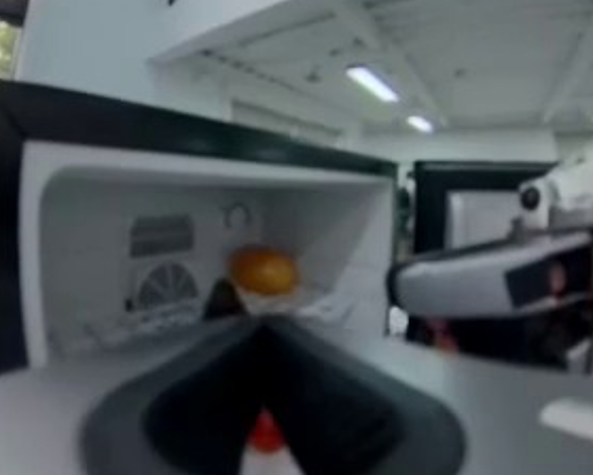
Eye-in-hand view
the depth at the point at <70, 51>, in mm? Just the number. 1975
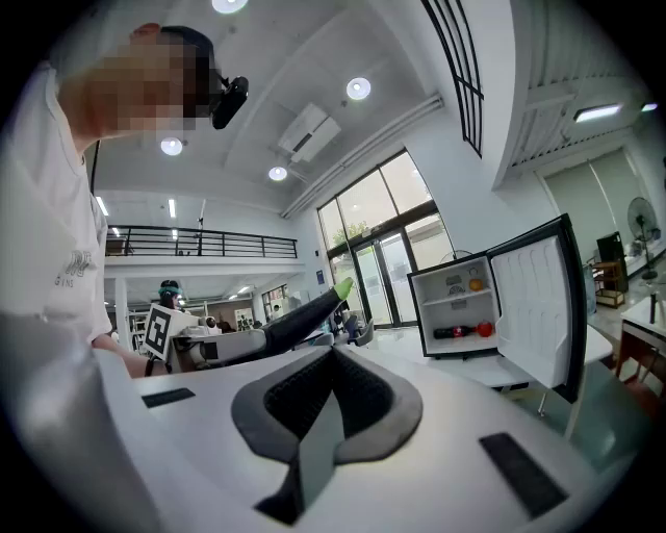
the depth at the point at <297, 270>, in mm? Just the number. 5305
